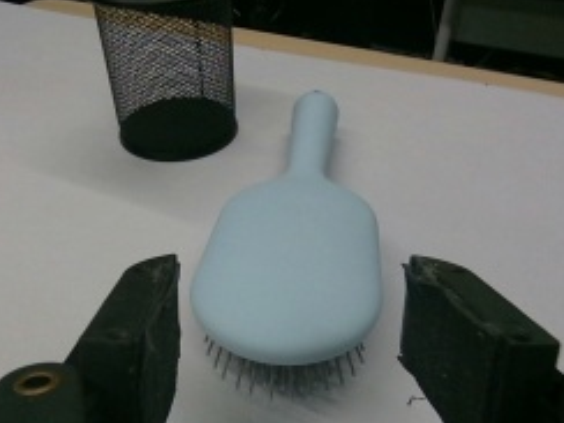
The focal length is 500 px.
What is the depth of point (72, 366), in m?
0.070
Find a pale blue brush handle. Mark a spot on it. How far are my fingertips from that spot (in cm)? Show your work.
Where the fingertips would meet: at (288, 292), depth ≈ 11.2 cm
Pale blue brush handle: at (315, 107), depth ≈ 31.1 cm
Forward = object depth - fingertip depth = 31.1 - 11.2 = 19.9 cm
Right of the fingertips ≈ 3.3 cm
Down from the fingertips ≈ -10.3 cm
Distance = √(forward² + right² + down²) = √(19.9² + 3.3² + (-10.3)²) = 22.6 cm
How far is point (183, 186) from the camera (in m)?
0.305
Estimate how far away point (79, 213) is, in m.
0.287
